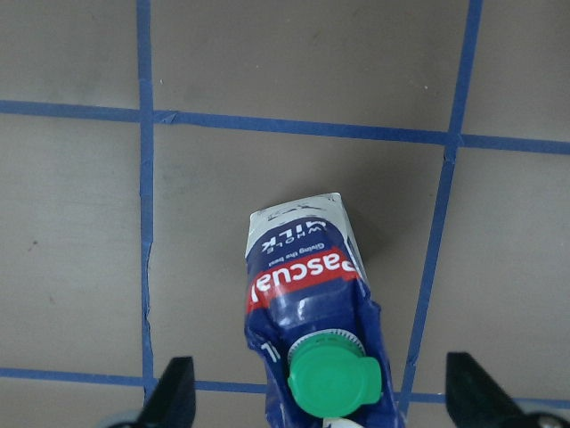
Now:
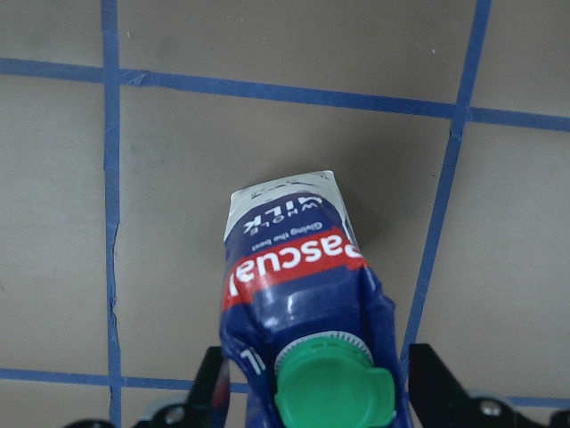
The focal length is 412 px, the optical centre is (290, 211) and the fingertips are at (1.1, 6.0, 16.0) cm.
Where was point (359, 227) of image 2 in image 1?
[365, 242]
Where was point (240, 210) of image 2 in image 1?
[258, 231]
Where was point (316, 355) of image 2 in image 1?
[319, 347]
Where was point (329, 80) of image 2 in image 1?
[334, 115]
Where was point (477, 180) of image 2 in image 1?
[471, 199]
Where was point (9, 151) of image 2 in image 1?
[59, 181]
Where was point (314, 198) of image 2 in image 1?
[319, 222]
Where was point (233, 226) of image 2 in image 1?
[253, 245]
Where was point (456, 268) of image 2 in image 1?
[455, 279]
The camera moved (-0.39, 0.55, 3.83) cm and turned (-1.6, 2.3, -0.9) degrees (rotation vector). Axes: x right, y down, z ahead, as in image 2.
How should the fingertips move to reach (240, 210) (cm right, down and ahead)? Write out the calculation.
Same point in image 1: (258, 231)
Lens distortion: small
With the camera's turn undone = (258, 231) rotated by (1.6, -2.3, 0.9) degrees = (241, 219)
Disparity in y = 219 − 210 = 9 px, too small to triangulate
Estimated depth ≈ 21.8 cm
Right of the camera = (x − centre x) × depth ÷ focal length = (240 − 290) × 21.8 ÷ 412 = -2.6 cm
Down from the camera = (y − centre y) × depth ÷ focal length = (210 − 211) × 21.8 ÷ 412 = -0.1 cm
From the fingertips = (right, down, depth) − fingertips = (-2.6, -0.1, 21.8) − (1.1, 6.0, 16.0) = (-3.7, -6.1, 5.8) cm
Would the fingertips close on that exact spot? no
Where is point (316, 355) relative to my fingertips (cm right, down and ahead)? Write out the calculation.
Same point in image 1: (319, 347)
Lens distortion: small
With the camera's turn undone = (319, 347) rotated by (1.6, -2.3, 0.9) degrees = (300, 334)
Disparity in y = 334 − 355 = -21 px
Pixels from centre = 334 − 211 = 123 px
Depth = (focal length × move down − pixels from centre × move ahead) ÷ disparity = (412 × 0.55 − 123 × 3.83) ÷ (-21) = (226.6 − 471.09) ÷ (-21) = -244.49 ÷ (-21) = 11.6 cm
Right of the camera = (x − centre x) × depth ÷ focal length = (316 − 290) × 11.6 ÷ 412 = 0.7 cm
Down from the camera = (y − centre y) × depth ÷ focal length = (355 − 211) × 11.6 ÷ 412 = 4.1 cm
From the fingertips = (right, down, depth) − fingertips = (0.7, 4.1, 11.6) − (1.1, 6.0, 16.0) = (-0.4, -1.9, -4.4) cm
Would the fingertips close on that exact spot? no
